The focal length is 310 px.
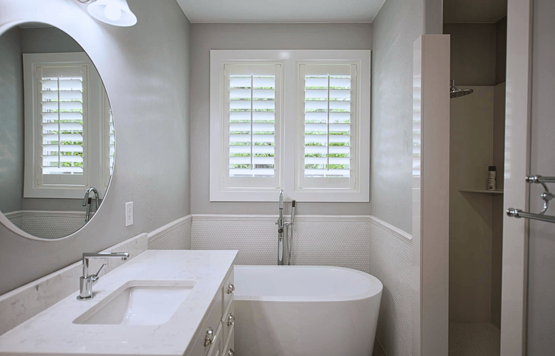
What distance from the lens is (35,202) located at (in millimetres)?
1080

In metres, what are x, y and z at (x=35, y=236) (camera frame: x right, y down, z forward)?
(-0.83, 0.20, 1.07)

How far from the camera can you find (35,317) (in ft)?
3.22

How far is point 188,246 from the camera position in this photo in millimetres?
2830

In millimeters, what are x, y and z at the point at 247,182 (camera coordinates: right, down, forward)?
(-276, 45, 2889)

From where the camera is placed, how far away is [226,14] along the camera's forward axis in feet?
8.82

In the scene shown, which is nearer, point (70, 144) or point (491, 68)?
point (70, 144)

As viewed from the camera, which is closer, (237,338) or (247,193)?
(237,338)

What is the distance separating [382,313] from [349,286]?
33 cm

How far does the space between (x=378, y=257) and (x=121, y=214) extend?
1977 mm

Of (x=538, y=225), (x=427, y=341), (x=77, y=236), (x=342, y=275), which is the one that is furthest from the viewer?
(x=342, y=275)

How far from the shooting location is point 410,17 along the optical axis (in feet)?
6.37

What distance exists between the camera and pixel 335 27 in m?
2.85

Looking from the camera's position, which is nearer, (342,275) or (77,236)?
(77,236)

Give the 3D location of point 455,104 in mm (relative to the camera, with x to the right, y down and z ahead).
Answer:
(1546, -636, 2709)

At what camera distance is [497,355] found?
2.27 metres

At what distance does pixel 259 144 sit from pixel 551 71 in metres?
2.12

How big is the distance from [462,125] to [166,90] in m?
2.46

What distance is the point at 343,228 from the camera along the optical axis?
288 cm

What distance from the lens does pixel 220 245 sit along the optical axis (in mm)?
2904

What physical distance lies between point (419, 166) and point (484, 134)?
1393mm

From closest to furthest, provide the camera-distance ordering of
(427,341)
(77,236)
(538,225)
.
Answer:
(538,225) < (77,236) < (427,341)

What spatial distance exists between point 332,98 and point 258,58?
0.77m
